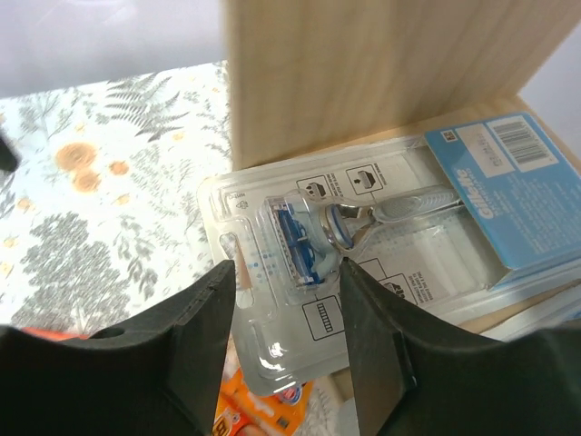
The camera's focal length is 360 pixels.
**Question:** Would you say the orange packet at (281, 412) is less than 30 centimetres from the gripper's fingertips?
**Answer:** Yes

